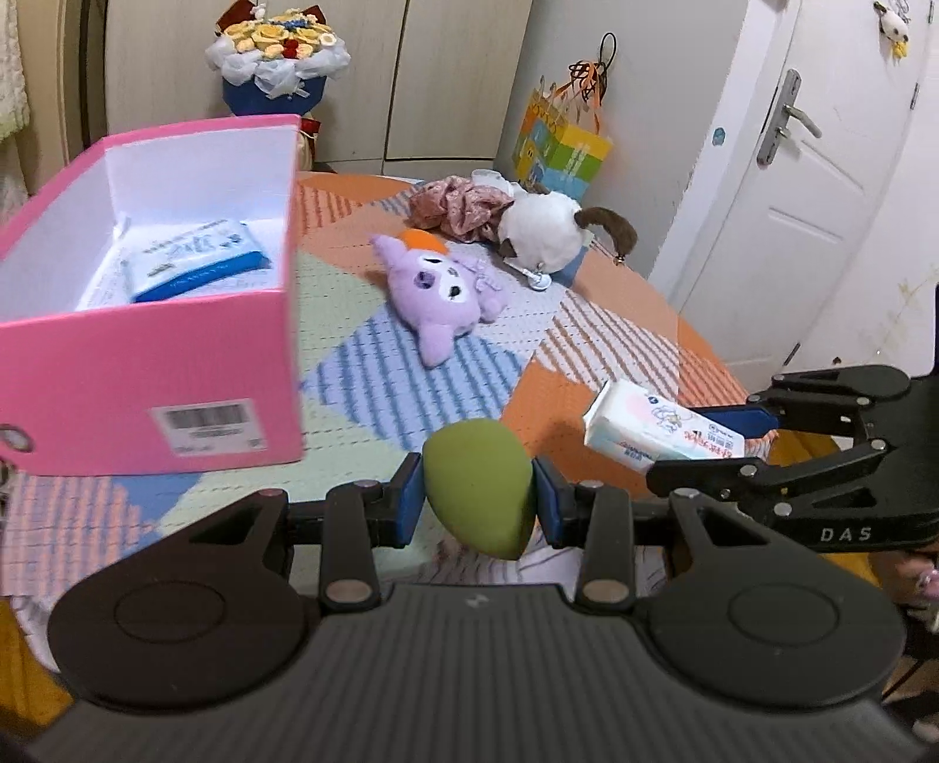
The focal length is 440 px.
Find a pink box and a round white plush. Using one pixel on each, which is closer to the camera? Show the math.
Pink box: at (109, 393), depth ≈ 13.7 cm
Round white plush: at (543, 231), depth ≈ 35.2 cm
Comparison: 13.7 < 35.2
Closer: pink box
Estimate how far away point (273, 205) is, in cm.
36.8
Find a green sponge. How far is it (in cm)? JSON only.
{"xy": [477, 467], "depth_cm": 13.5}
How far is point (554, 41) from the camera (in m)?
0.888
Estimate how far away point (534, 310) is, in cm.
36.5
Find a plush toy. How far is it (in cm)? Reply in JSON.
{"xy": [441, 295], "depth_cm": 29.6}
